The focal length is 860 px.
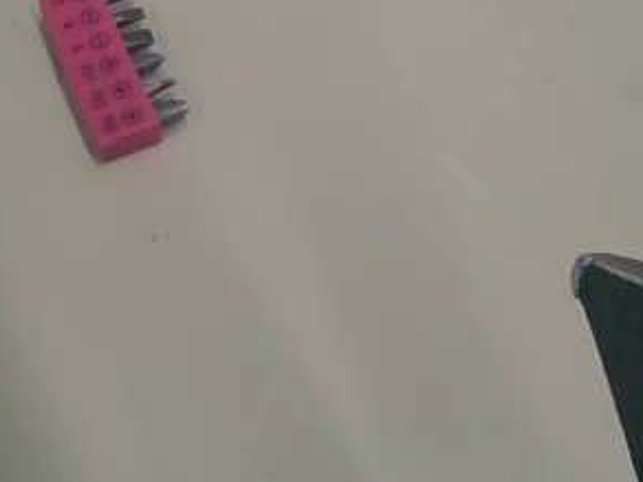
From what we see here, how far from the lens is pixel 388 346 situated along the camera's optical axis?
0.191m

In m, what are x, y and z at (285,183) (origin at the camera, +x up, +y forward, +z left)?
(0.014, 0.206, 0.009)

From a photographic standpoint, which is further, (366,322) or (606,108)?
(606,108)

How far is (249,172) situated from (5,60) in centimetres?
7.1

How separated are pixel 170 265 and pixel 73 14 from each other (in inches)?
2.74

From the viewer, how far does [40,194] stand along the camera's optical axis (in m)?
0.199

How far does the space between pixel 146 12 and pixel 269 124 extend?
4.7cm

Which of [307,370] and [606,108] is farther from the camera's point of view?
[606,108]

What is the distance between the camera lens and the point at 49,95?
210 mm

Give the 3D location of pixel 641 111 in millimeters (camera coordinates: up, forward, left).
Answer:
(33, 227, -80)

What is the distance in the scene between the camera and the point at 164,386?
183mm

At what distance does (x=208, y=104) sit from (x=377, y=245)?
5.5 centimetres

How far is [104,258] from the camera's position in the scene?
0.637ft

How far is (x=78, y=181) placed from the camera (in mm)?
202

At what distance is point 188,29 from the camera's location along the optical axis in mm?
221

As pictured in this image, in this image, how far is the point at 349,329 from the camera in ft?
0.630

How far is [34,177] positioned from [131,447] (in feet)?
0.226

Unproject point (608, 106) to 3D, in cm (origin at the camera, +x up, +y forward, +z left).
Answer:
(3.4, 22.6, -7.2)

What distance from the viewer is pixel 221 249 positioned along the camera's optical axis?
0.649ft
